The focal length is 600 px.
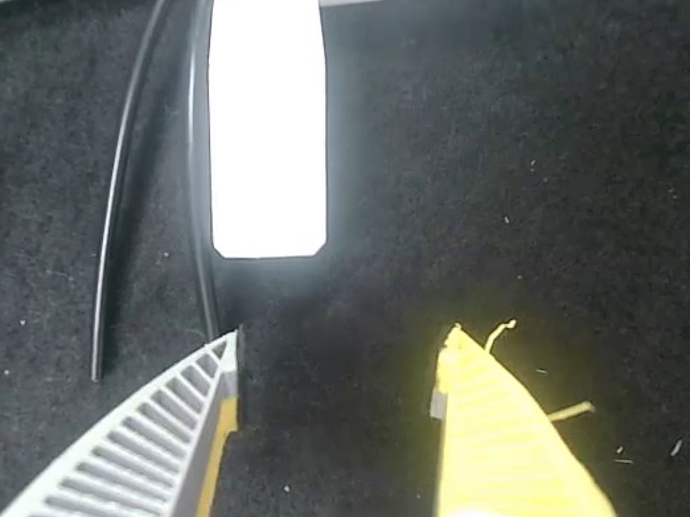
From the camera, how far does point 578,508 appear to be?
0.085m

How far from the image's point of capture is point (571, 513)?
84 mm

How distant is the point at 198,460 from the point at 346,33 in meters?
0.096

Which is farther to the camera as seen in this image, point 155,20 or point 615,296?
point 615,296

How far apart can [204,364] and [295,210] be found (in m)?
0.035

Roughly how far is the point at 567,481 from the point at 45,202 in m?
0.120

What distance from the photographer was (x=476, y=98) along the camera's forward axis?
0.140 metres

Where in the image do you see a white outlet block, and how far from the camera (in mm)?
(268,115), 108 mm

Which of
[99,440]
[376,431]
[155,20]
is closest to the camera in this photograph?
[99,440]

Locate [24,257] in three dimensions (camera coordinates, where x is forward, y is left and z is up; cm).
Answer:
(13.6, 7.4, 0.0)

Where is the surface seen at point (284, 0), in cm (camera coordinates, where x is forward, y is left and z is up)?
(10.8, 1.1, 4.6)

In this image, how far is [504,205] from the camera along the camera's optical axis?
14.2 cm

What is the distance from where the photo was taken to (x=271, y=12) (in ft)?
0.352

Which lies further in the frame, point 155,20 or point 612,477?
point 612,477

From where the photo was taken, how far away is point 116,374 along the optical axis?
0.139 m

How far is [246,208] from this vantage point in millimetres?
110

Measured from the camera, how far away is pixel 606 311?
0.146 meters

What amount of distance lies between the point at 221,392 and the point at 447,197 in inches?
2.67
